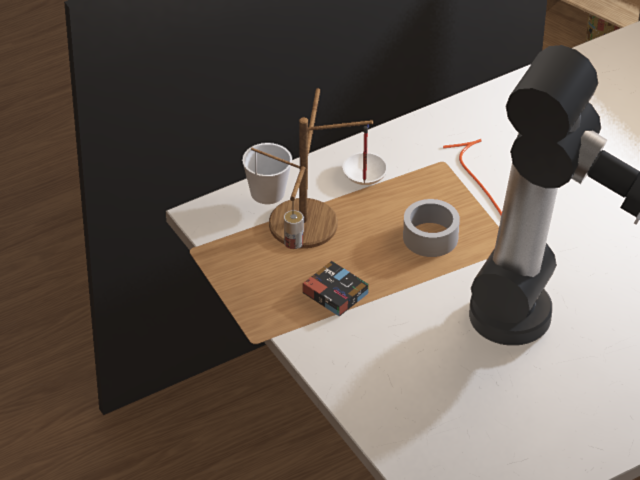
1. Is the box seen at (335, 288) in front of the point at (317, 142), as seen from the camera? (yes/no)
Yes.
2. What's the distance from my viewpoint to the battery seen at (293, 229)?
Approximately 3.98 m.
3. How distant is the bowl seen at (373, 172) from the box seen at (335, 288)?
Approximately 0.33 m.
4. What's the camera depth reading for the bowl seen at (373, 172)?
Approximately 4.27 m.
5. What is the distance between the camera and the point at (548, 305)?
Approximately 3.99 m.
6. Find the depth of the point at (551, 260).
Approximately 3.95 m.
7. Depth estimate for the point at (377, 176), please.
Approximately 4.26 m.
